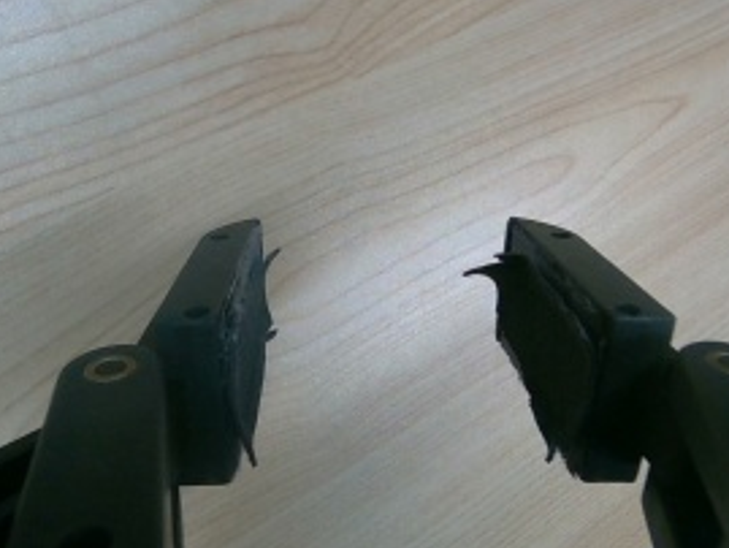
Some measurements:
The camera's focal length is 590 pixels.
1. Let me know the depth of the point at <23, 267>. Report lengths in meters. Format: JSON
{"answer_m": 0.130}
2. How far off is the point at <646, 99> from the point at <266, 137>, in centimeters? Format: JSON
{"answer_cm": 12.3}
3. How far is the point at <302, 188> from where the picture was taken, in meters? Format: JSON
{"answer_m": 0.152}
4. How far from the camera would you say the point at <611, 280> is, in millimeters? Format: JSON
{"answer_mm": 89}
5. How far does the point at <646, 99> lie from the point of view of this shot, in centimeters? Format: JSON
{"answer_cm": 19.0}
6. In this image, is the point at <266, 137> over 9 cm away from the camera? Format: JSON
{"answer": true}
